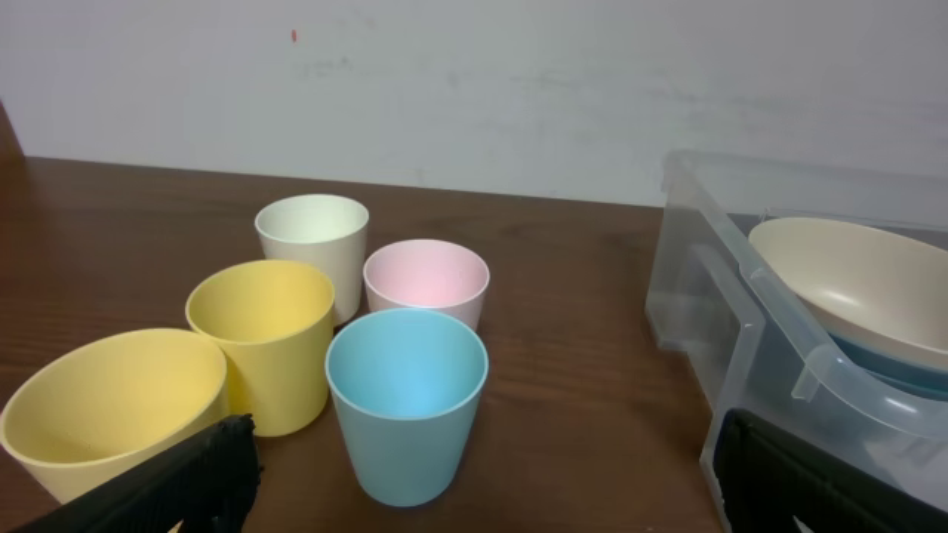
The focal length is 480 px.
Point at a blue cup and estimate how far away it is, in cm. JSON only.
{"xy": [406, 357], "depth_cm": 27.3}
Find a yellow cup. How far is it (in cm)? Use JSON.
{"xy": [258, 308], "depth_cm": 29.6}
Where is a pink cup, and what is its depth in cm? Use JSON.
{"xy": [422, 273], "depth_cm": 33.5}
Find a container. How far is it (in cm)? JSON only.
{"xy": [772, 370], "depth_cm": 22.9}
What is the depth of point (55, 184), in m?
0.54
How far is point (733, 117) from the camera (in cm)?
55.6
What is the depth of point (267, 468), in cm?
26.6
